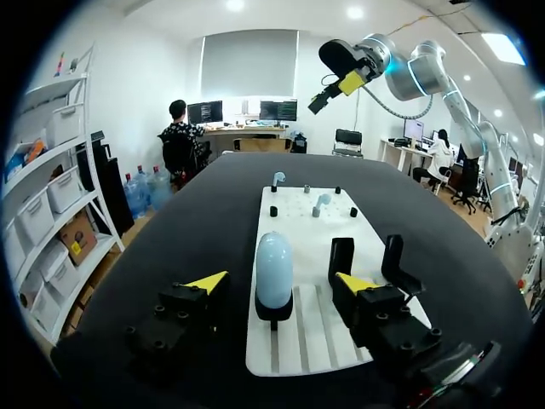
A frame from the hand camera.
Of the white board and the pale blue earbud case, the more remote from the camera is the white board.
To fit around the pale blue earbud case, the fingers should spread 2.2 centimeters.
